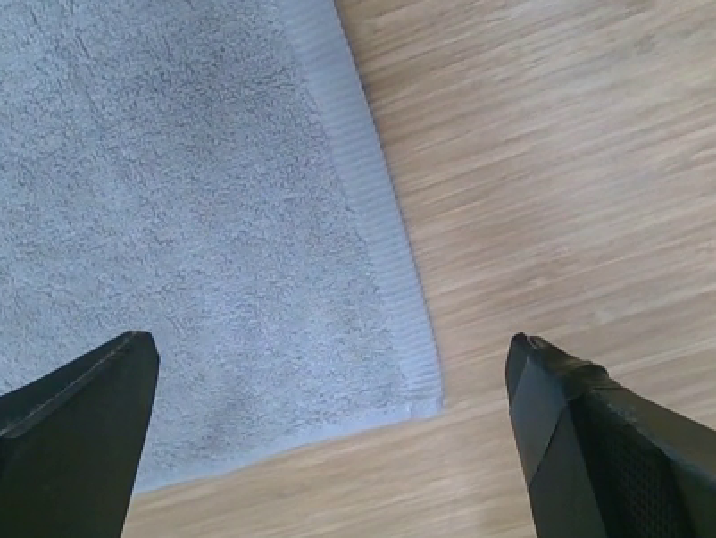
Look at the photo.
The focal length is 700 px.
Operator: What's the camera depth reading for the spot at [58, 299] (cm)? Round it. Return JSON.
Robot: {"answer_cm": 25}
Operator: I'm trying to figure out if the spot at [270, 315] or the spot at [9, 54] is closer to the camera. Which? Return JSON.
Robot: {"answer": "spot at [9, 54]"}
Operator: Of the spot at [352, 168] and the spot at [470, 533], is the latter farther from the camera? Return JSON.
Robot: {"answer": true}
